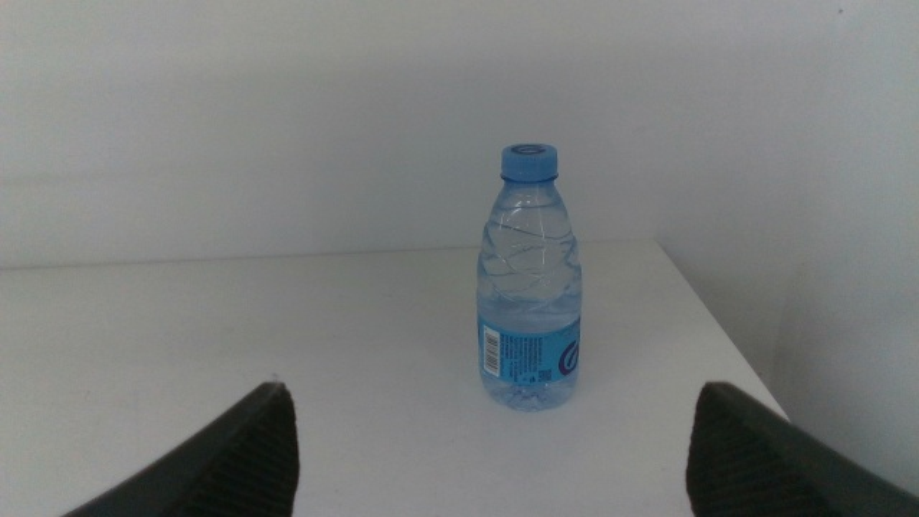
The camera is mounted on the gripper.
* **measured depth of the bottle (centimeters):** 38.9
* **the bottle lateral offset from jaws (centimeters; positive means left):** -3.3
